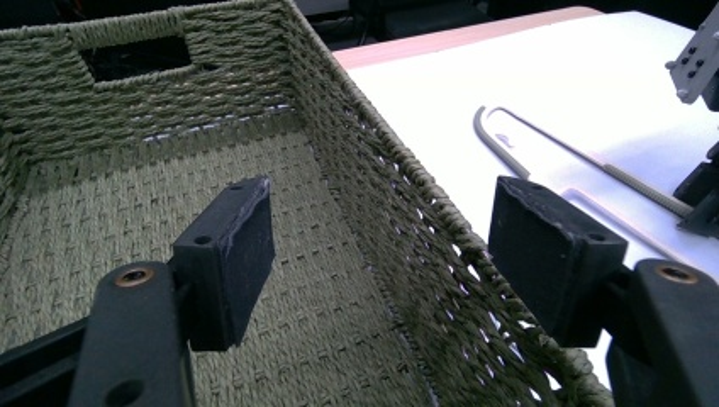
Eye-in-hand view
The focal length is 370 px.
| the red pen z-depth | Red pen not visible |
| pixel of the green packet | Not in this picture |
